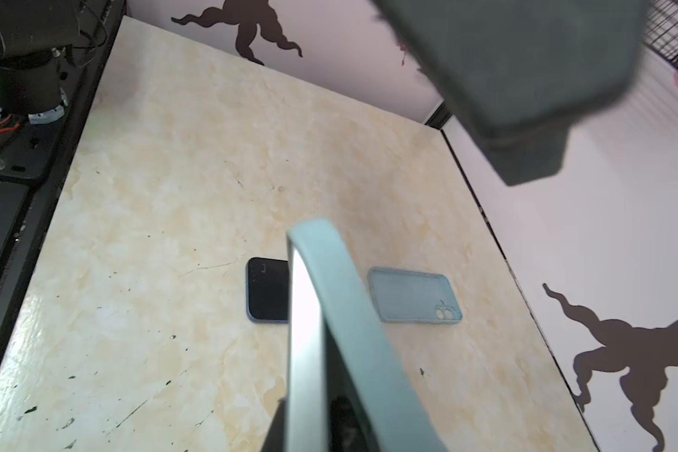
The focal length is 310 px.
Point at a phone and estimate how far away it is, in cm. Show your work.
Position in the image: (266, 271)
Endpoints: (267, 258), (267, 322)
Apparent span = 322 - 258 = 64 px
Physical span ≈ 7.0 cm
Depth = focal length · physical span / apparent span = 310 · 7.0 / 64 = 33.9 cm
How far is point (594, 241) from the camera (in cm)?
52.7
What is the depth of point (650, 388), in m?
0.452
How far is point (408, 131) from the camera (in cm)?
71.3
